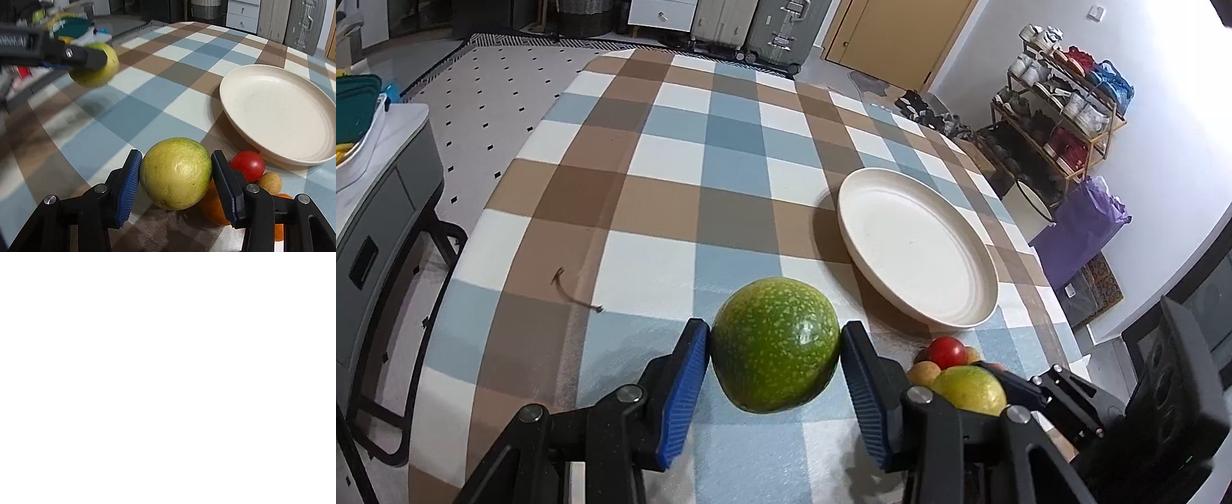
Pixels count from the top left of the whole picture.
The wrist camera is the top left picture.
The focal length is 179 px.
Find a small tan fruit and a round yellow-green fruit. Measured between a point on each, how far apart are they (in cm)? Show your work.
Small tan fruit: at (269, 181), depth ≈ 13.0 cm
Round yellow-green fruit: at (176, 174), depth ≈ 9.4 cm
Difference across the image ≈ 8.4 cm
Depth difference = 13.0 − 9.4 = 3.6 cm
Distance = √(difference across the image² + depth difference²) = √(8.4² + 3.6²) = 9.1 cm
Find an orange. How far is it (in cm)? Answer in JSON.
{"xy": [213, 209], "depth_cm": 11.4}
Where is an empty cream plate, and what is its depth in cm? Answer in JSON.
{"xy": [281, 110], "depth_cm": 22.7}
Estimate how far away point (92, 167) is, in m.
0.169
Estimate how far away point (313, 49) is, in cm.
127.7
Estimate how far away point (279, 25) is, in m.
1.395
